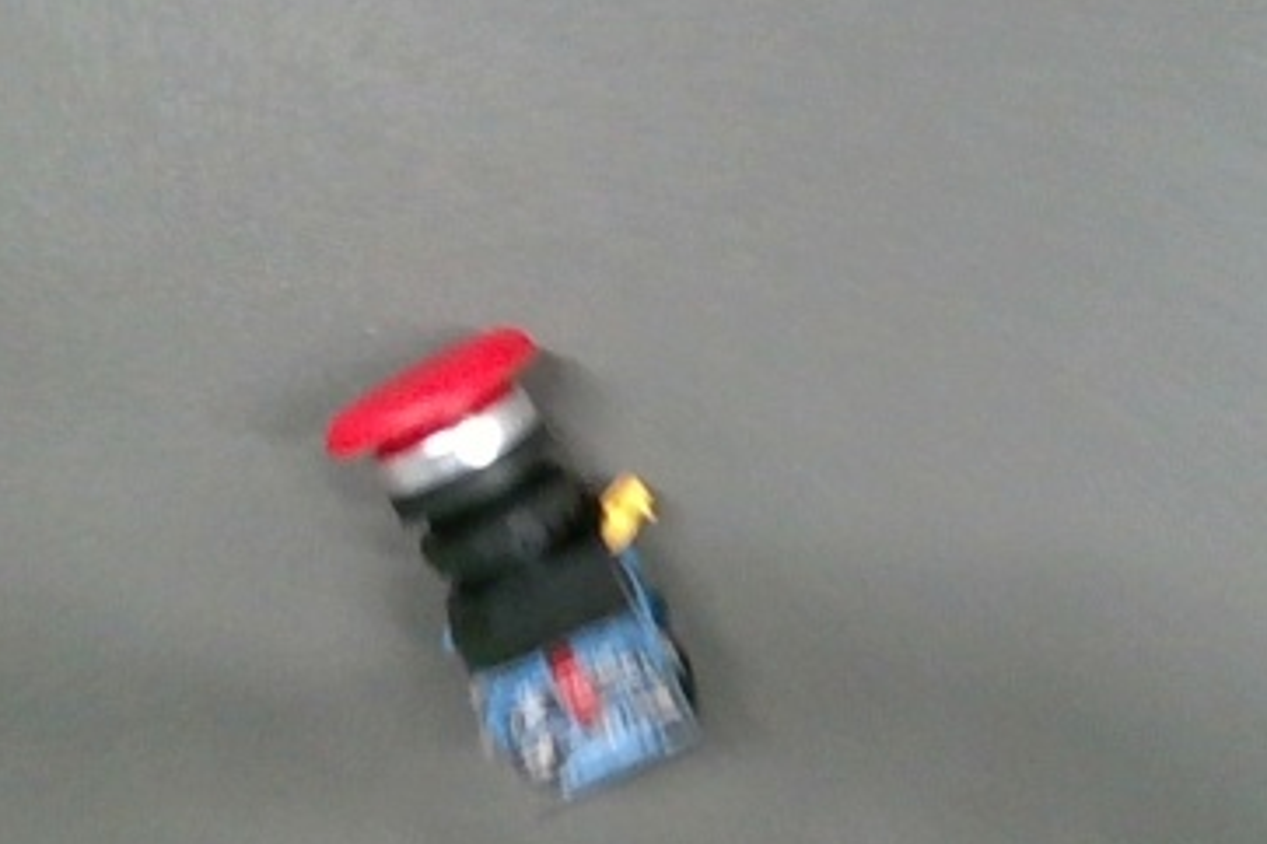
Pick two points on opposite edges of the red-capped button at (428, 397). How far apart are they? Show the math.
Physical size ≈ 3.8 cm
Endpoints: (331, 447), (534, 345)
Size in the image = √((534 - 331)² + (447 - 345)²) = 227 px
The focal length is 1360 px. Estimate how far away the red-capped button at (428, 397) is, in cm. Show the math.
Distance from the camera = focal length × physical size / size in the image = 1360 × 3.8 / 227 = 22.8 cm
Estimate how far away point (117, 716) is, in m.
0.263
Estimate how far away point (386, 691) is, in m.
0.263
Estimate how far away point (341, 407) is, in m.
0.251
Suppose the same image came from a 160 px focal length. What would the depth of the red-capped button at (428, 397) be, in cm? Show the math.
Distance from the camera = focal length × physical size / size in the image = 160 × 3.8 / 227 = 2.7 cm
